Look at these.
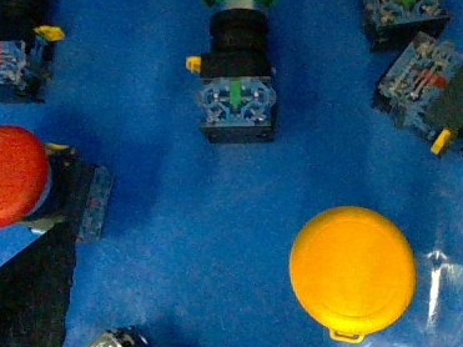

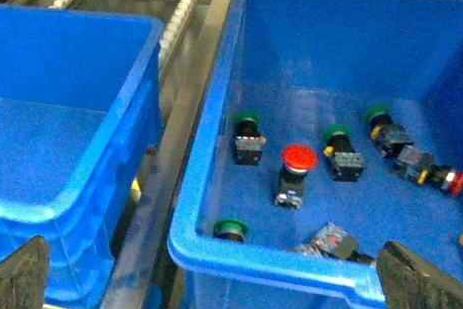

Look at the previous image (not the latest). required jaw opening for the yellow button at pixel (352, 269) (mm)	36
